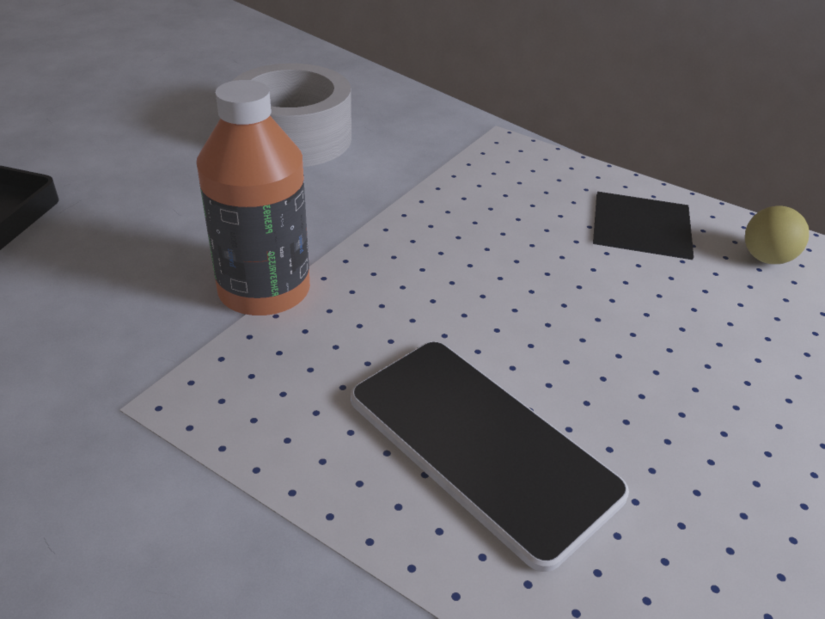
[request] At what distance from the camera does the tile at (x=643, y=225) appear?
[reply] 594 millimeters
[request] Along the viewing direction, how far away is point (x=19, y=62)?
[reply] 784 millimeters
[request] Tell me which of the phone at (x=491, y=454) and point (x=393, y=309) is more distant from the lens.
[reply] point (x=393, y=309)
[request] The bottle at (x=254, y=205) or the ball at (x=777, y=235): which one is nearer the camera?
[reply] the bottle
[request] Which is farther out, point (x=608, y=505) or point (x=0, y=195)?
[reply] point (x=0, y=195)
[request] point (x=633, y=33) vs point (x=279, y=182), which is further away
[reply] point (x=633, y=33)
